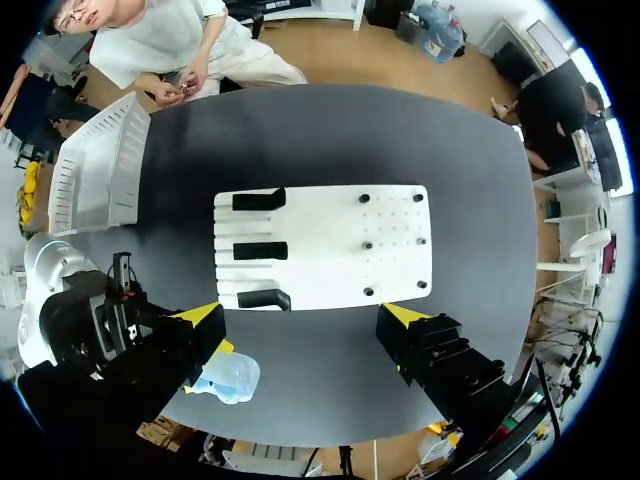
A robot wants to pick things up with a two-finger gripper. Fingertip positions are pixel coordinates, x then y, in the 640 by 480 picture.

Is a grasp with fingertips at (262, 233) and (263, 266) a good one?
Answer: Yes

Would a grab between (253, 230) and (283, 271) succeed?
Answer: Yes

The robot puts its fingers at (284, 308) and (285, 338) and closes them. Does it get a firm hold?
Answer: No

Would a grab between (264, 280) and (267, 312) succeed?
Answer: Yes

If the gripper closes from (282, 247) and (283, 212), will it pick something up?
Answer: No

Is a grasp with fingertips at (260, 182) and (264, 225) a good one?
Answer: Yes

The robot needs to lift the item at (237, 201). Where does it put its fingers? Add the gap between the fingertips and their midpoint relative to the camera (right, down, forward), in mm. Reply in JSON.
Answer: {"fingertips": [[260, 187], [261, 220]], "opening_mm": 42, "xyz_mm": [-59, -37, 258]}

